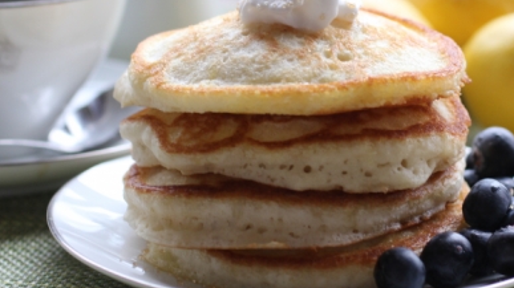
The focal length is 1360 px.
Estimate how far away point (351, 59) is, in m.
0.403
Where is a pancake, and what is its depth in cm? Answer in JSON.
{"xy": [292, 67], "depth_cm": 39.6}
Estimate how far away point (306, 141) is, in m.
0.389
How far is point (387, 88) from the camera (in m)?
0.389
